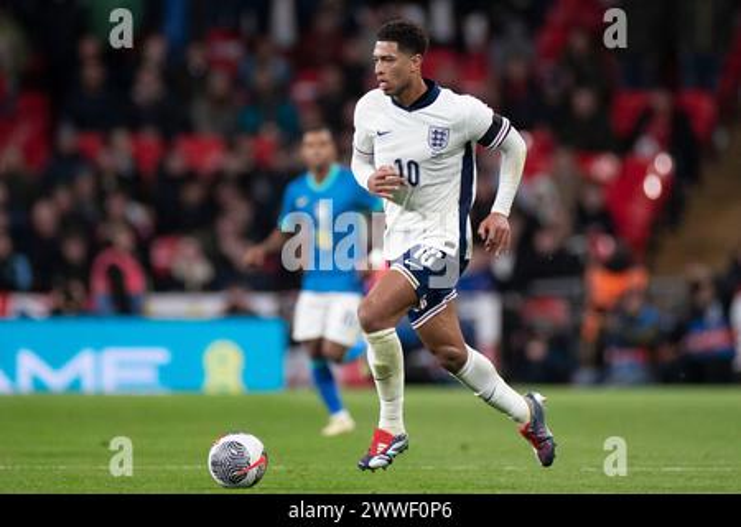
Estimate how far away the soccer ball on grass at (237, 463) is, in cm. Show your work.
Opposite edges: (207, 460), (267, 460)
True size ≈ 31.7 cm
Size in the image = 267 - 207 = 60 px
Focal length ≈ 1750 px
Distance from the camera = focal length * true size / size in the image = 1750 * 31.7 / 60 = 924.6 cm
